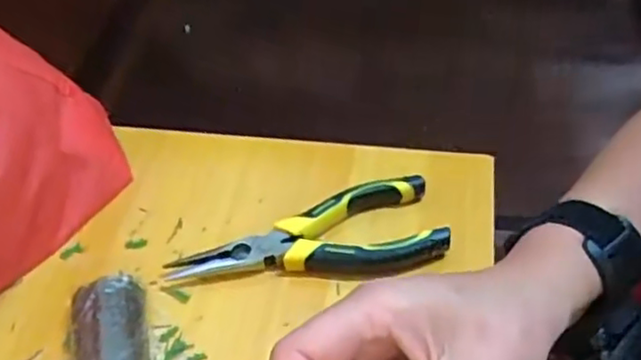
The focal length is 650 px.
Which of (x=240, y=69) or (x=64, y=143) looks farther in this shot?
(x=240, y=69)

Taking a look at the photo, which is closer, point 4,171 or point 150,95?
point 4,171

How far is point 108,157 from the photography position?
0.446 metres

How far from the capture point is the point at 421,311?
226 mm

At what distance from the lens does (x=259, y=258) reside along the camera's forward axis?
38.0 centimetres

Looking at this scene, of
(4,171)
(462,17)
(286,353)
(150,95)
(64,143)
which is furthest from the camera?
(150,95)

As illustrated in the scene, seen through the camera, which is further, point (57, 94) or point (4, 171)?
point (57, 94)

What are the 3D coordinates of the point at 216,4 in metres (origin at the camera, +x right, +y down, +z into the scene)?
(-0.106, -0.182, 0.707)

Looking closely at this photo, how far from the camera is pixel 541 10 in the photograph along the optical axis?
24.63 inches

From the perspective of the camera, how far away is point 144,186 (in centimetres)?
44.4

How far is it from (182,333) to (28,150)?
132 millimetres

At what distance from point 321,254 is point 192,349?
0.086 meters

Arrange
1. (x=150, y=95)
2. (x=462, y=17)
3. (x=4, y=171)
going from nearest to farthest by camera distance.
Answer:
1. (x=4, y=171)
2. (x=462, y=17)
3. (x=150, y=95)

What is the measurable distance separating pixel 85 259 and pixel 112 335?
0.084 m

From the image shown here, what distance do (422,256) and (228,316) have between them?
114mm

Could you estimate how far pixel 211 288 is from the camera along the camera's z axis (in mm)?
381

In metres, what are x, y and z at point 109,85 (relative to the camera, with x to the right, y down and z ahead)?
(-0.257, -0.114, 0.847)

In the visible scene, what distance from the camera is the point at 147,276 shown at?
0.392 m

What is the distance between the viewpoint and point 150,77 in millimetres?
820

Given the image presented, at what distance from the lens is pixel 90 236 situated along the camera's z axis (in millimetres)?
414

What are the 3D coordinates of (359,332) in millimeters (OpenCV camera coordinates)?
(13, 52, 220)

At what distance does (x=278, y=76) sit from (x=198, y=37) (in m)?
0.102

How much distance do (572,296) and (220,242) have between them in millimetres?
220
